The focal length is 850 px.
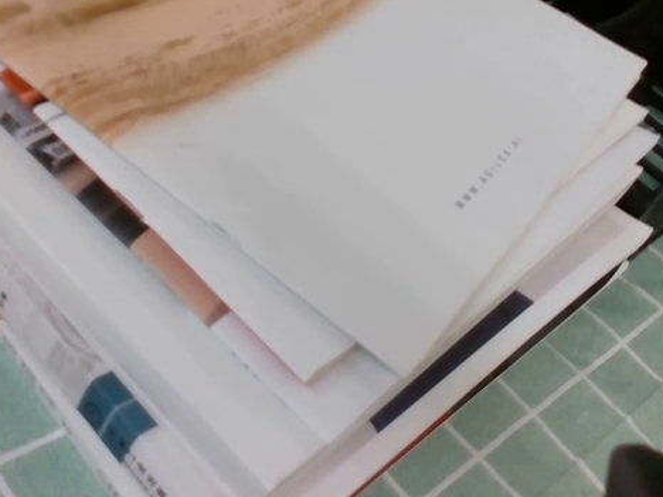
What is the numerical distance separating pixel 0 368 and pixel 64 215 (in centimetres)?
9.5

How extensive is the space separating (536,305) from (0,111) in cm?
18.1

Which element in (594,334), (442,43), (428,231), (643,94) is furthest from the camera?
(643,94)

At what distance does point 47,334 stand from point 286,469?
0.259 ft

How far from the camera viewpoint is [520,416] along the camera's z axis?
0.359 meters

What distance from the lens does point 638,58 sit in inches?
13.72

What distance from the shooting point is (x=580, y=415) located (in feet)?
1.213

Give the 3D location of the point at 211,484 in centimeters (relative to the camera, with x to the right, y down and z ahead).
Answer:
(-3.0, 6.0, 21.5)

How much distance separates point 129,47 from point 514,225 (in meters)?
0.136

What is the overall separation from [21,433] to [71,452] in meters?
0.018

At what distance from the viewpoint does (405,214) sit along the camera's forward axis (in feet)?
0.865

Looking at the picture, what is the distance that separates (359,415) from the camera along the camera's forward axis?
22.2 centimetres

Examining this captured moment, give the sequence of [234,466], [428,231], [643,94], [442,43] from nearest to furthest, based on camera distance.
[234,466] → [428,231] → [442,43] → [643,94]

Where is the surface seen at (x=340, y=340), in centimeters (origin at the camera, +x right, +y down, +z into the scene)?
(0.2, 2.5, 22.7)

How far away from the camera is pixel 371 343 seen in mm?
228

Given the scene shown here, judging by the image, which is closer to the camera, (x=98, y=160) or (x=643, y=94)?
(x=98, y=160)

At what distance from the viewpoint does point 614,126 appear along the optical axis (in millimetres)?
328

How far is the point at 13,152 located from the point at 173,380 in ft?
0.283

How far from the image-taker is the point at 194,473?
0.216 meters

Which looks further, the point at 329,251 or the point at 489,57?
the point at 489,57

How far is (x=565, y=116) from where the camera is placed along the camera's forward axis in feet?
1.041

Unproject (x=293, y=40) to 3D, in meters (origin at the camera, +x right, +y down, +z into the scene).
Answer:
(-0.013, -0.074, 0.306)
